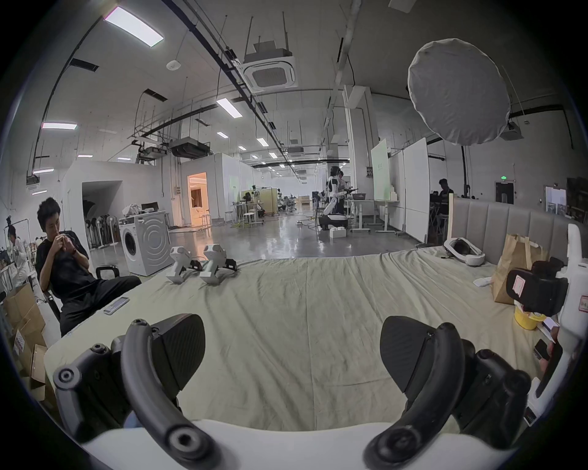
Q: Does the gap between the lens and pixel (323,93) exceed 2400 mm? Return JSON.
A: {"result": true}
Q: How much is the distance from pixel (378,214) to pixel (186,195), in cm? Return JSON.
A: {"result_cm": 756.3}
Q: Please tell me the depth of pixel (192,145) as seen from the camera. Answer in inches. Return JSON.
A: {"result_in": 210.9}
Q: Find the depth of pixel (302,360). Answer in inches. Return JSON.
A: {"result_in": 13.1}
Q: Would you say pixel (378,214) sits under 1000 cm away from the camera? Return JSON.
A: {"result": true}
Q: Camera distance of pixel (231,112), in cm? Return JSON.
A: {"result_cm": 380.4}
